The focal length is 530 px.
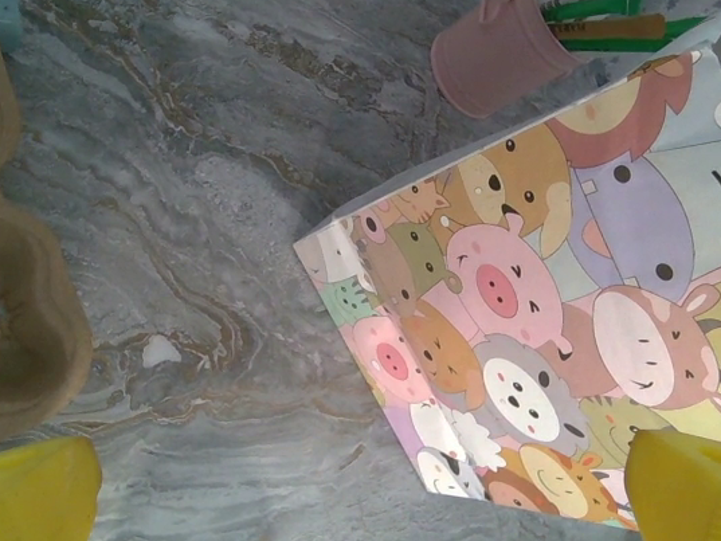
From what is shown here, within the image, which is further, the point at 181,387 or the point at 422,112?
the point at 422,112

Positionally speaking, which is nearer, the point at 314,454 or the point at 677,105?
the point at 677,105

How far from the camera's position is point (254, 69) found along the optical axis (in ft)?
1.238

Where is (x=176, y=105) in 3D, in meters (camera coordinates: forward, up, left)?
(0.337, 0.107, 0.119)

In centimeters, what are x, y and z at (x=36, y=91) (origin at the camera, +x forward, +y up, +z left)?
(29.0, 10.1, 18.3)

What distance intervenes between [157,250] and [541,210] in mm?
219

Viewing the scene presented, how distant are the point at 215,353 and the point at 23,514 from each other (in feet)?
0.821

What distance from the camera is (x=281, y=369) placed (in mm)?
343

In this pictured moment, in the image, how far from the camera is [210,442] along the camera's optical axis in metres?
0.308

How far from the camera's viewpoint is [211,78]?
35.6cm

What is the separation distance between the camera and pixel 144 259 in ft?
1.006

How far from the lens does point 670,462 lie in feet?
0.268

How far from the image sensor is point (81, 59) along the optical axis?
1.010 ft

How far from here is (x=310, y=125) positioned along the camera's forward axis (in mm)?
397

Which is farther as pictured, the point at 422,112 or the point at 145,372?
the point at 422,112

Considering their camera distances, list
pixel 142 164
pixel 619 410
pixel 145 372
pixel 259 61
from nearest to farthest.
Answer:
pixel 619 410 → pixel 145 372 → pixel 142 164 → pixel 259 61

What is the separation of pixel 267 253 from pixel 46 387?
15.9 centimetres

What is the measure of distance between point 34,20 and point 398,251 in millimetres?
248

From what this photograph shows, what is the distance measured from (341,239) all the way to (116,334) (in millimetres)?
139

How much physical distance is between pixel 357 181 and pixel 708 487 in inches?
14.00

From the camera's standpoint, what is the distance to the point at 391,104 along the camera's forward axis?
0.450 metres

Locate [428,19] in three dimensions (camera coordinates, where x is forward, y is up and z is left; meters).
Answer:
(0.502, 0.241, -0.066)

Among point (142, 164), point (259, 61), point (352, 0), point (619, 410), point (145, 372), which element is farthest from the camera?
point (352, 0)
